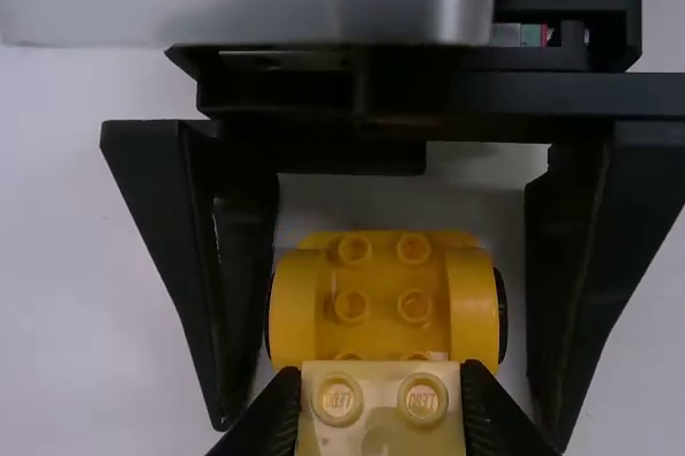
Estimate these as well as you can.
- In 3D, how far are the fingertips from the yellow block at (358, 296)?
- 1.1 inches.
